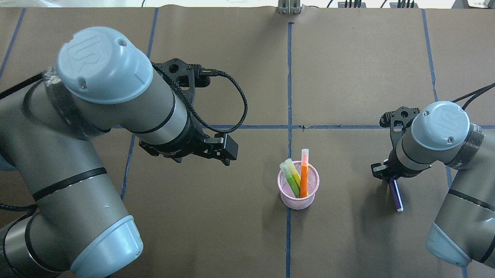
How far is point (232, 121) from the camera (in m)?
0.900
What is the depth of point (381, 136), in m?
0.889
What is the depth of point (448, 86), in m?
0.944
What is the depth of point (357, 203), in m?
0.825
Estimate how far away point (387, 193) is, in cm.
83.5
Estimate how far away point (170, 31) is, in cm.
99.2
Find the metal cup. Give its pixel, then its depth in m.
(494, 0), 1.075 m
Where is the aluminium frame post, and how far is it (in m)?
(289, 2), 0.992 m
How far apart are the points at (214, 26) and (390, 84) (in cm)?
54.2
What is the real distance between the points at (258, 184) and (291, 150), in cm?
12.0
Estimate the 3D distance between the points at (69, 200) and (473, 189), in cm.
54.1
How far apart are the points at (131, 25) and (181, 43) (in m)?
0.168
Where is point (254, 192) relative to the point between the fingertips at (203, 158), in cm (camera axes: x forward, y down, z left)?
19.9, 7.8, -6.8
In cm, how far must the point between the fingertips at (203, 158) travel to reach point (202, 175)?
22.9
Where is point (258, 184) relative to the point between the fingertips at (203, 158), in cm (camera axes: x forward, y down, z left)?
20.9, 5.8, -7.7
